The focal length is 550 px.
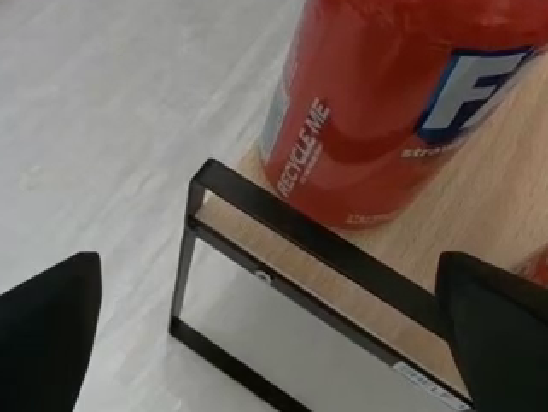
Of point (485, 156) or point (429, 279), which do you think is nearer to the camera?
point (429, 279)

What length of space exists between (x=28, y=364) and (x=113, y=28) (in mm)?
407

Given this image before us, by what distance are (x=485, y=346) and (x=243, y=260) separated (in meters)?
0.128

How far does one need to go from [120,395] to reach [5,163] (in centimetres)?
17.3

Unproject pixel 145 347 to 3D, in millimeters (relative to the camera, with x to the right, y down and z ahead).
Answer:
(-76, 83, 324)

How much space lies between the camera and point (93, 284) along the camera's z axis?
100mm

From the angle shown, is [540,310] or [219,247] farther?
[219,247]

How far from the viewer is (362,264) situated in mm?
180

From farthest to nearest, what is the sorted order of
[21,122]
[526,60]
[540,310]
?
[21,122] > [526,60] > [540,310]

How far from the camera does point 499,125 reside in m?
0.266

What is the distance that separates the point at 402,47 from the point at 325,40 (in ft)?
0.077

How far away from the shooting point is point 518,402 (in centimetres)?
8.6

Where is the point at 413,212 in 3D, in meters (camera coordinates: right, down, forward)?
(0.056, 0.002, 0.233)

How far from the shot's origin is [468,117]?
154 mm

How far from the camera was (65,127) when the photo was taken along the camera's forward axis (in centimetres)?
38.1

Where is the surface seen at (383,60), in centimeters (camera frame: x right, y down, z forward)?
(2.6, -3.6, 13.7)

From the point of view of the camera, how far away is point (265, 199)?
18.3 cm

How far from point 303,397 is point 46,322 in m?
0.270

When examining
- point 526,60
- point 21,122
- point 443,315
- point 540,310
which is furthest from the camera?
point 21,122

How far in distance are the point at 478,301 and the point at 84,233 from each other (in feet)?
0.977

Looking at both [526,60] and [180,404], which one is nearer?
[526,60]

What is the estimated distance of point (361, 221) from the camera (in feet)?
0.676

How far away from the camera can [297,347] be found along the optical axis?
341 mm
